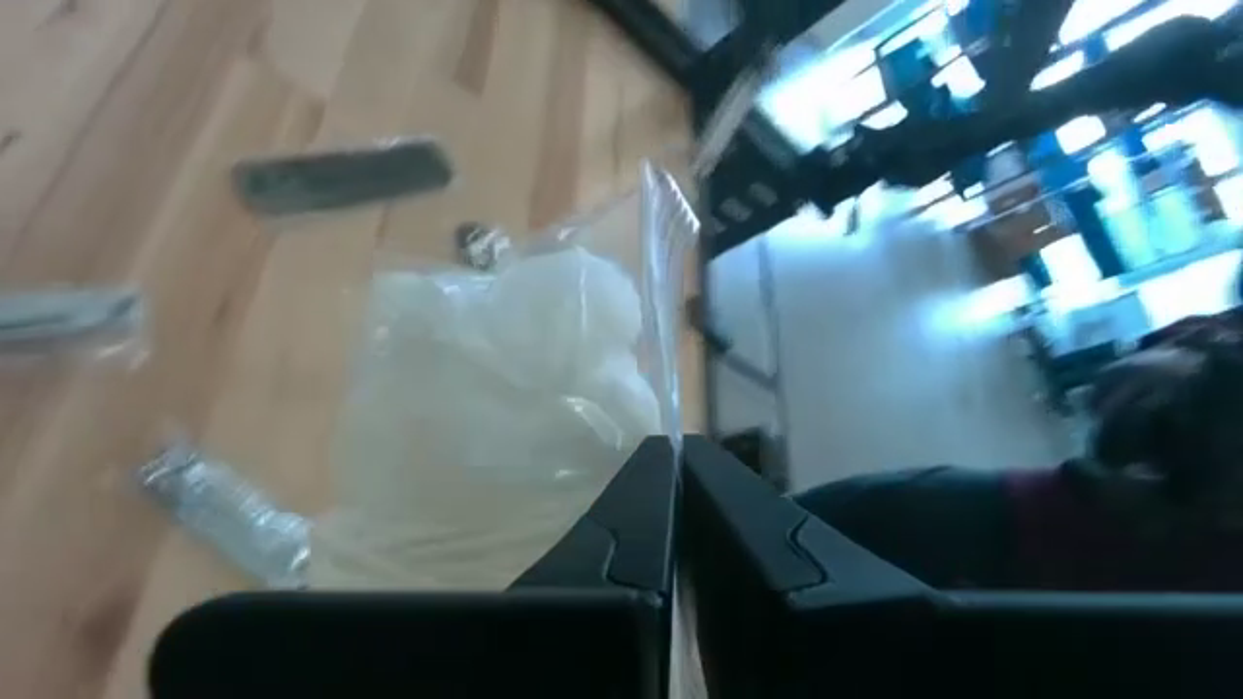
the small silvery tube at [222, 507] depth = 24.0 centimeters
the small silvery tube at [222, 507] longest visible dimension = 6.8 centimeters
